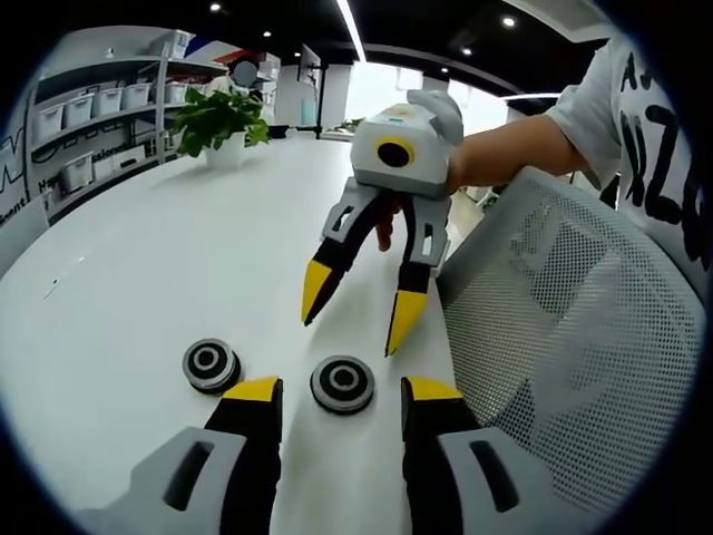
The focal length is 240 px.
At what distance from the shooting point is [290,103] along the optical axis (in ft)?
13.418

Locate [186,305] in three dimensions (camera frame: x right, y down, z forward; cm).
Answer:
(-16.4, 3.4, 19.2)

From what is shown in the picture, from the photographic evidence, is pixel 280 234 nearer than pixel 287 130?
Yes

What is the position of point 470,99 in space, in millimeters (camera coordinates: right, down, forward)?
(2752, -3964, 3842)

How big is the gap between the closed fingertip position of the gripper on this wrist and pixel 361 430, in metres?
0.049

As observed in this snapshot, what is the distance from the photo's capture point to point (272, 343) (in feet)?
0.585

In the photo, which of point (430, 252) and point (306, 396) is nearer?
point (306, 396)

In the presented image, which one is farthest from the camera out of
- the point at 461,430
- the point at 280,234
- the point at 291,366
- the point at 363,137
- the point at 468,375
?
the point at 280,234

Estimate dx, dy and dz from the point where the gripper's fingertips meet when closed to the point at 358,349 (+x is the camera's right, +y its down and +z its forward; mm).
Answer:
(2, 5, 71)

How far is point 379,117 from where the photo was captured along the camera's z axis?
0.137m

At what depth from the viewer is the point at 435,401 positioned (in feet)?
0.267

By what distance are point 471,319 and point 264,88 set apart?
16.272 ft

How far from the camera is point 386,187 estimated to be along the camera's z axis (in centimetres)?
18.9

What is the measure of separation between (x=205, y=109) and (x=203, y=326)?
67.0cm

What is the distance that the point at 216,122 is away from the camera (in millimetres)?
527

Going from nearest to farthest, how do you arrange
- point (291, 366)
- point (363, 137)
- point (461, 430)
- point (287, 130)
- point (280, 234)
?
point (461, 430) → point (363, 137) → point (291, 366) → point (280, 234) → point (287, 130)

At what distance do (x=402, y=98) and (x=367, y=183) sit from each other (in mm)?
5579

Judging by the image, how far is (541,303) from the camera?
6.14 inches

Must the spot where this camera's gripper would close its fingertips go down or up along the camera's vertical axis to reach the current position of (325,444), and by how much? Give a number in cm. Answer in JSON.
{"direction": "down", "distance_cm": 5.1}

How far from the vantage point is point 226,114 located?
52.3 centimetres

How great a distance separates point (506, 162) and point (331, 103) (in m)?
5.534

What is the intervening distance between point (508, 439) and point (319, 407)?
4.94 inches

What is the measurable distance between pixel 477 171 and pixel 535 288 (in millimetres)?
153

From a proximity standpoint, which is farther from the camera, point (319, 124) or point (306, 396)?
point (319, 124)

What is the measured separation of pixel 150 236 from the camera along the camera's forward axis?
0.284 meters

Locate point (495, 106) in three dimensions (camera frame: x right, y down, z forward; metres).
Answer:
(3.390, -3.894, 3.752)

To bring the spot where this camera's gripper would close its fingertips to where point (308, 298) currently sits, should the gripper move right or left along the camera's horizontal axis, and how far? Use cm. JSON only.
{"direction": "left", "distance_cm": 3.7}
